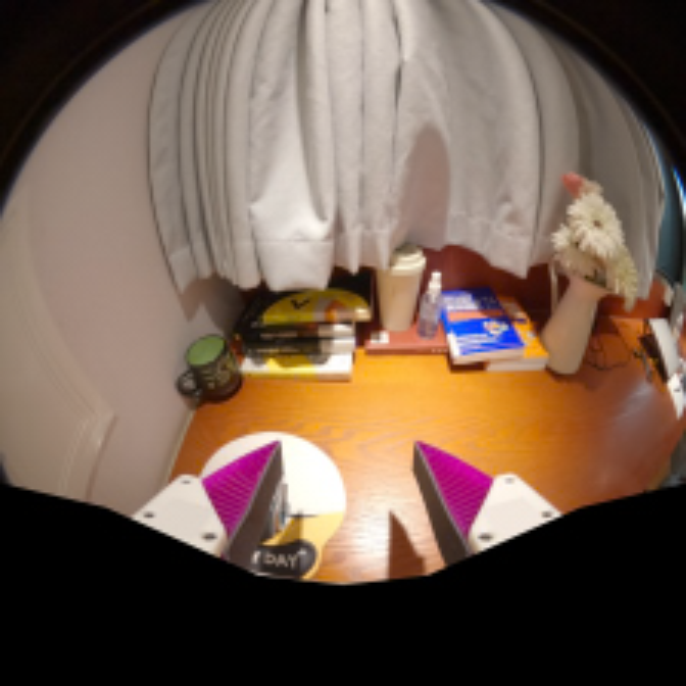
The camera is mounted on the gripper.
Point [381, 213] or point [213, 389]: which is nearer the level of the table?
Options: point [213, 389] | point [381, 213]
point [213, 389]

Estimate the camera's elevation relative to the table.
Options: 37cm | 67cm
37cm

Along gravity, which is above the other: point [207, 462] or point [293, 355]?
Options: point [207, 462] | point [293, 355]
point [293, 355]

